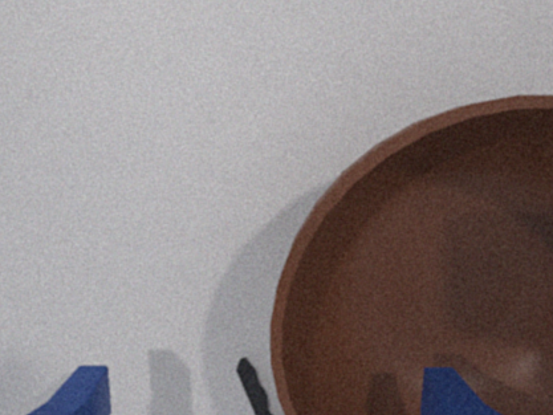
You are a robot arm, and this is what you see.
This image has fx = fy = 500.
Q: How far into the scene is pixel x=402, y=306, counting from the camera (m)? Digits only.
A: 0.17
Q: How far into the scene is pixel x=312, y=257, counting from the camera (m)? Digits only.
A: 0.15
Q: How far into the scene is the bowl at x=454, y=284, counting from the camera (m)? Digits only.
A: 0.17
